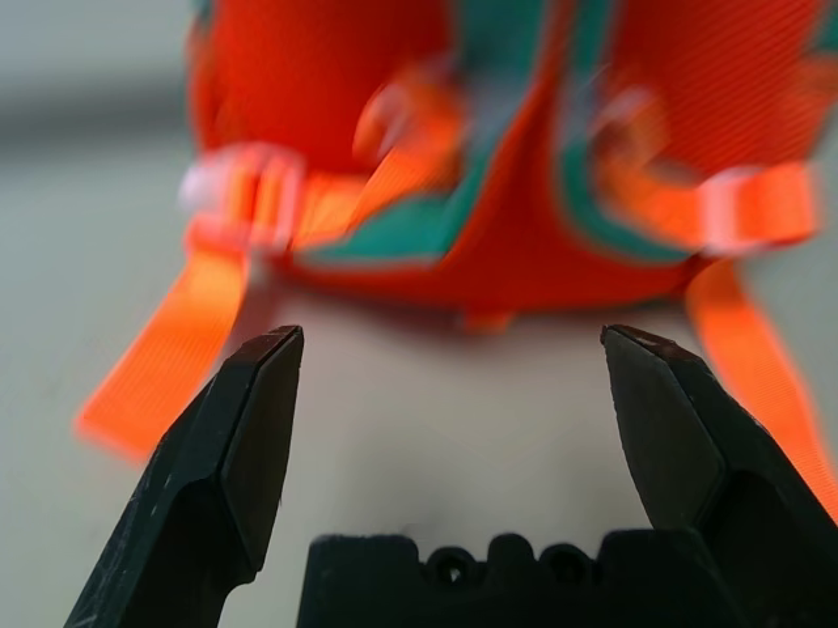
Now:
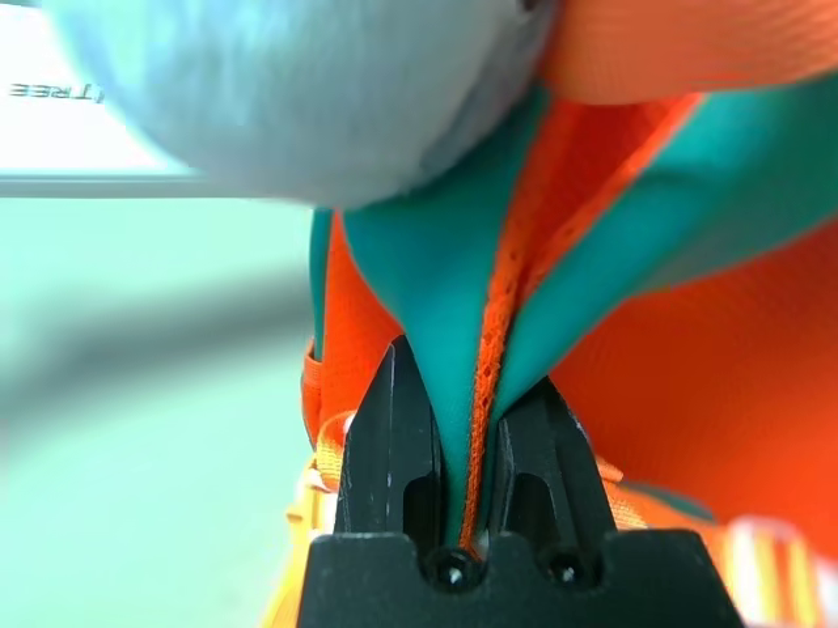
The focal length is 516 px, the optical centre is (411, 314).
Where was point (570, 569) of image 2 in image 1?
on the gripper
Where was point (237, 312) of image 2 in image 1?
[63, 94]
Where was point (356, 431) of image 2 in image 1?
on the gripper
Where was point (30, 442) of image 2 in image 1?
out of view
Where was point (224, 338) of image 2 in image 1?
[43, 120]
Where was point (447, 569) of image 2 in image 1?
on the gripper
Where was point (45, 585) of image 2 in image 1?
out of view
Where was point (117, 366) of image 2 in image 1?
out of view
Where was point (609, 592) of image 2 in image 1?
on the gripper
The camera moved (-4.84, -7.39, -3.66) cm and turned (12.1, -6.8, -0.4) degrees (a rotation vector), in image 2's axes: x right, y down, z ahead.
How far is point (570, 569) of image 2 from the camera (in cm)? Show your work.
In image 1: it moves with the camera, so can't triangulate
Estimated depth ≈ 6.3 cm
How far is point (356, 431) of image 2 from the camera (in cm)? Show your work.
In image 1: it moves with the camera, so can't triangulate
Estimated depth ≈ 8.7 cm
